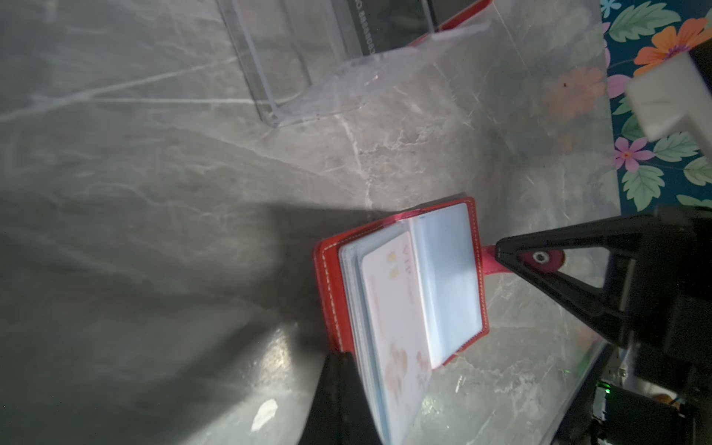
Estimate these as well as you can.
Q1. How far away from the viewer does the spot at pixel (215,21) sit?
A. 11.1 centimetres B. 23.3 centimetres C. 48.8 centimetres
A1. A. 11.1 centimetres

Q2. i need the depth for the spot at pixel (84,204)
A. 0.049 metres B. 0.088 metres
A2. B. 0.088 metres

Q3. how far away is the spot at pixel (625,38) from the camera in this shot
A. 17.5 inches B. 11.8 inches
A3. A. 17.5 inches

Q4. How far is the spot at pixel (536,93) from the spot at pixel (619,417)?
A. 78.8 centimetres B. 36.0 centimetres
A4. B. 36.0 centimetres

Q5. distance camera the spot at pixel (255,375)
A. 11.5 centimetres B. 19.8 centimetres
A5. A. 11.5 centimetres

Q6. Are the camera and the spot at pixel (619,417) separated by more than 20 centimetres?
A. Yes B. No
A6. A. Yes

